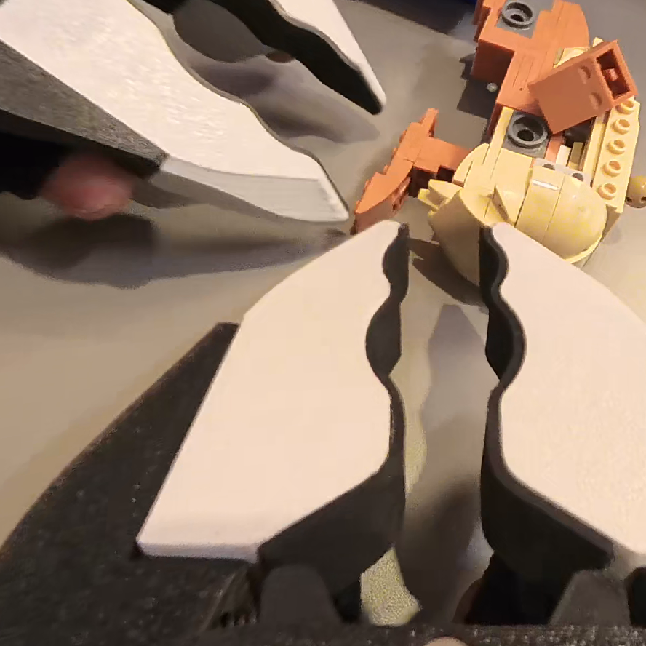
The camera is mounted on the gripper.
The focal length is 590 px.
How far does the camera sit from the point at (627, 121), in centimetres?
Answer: about 14.7 cm
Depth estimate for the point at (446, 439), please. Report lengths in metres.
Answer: about 0.163 m
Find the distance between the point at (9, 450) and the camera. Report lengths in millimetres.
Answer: about 178 mm
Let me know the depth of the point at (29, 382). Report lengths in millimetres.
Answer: about 185 mm
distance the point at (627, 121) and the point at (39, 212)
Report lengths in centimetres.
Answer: about 18.3 cm
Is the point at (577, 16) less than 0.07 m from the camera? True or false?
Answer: false
